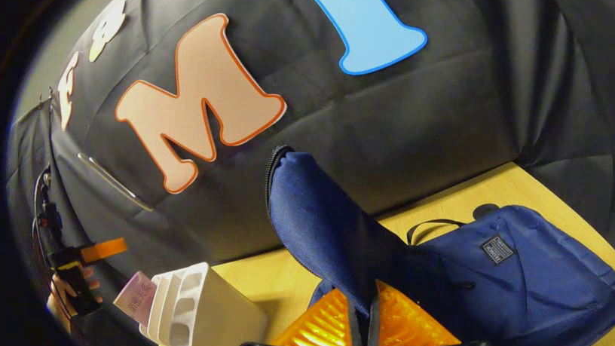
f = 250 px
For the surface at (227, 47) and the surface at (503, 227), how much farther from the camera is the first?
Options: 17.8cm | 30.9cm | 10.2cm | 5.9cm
17.8cm
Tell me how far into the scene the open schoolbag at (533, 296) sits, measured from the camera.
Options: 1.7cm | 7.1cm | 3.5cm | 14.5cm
14.5cm
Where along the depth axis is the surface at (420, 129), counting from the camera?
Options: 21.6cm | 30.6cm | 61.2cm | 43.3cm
43.3cm
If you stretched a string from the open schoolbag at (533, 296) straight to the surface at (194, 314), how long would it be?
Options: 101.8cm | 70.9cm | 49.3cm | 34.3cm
49.3cm
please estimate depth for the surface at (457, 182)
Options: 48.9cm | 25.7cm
48.9cm
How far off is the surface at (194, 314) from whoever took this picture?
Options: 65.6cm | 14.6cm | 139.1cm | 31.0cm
31.0cm
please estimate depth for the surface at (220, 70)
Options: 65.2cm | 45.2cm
45.2cm
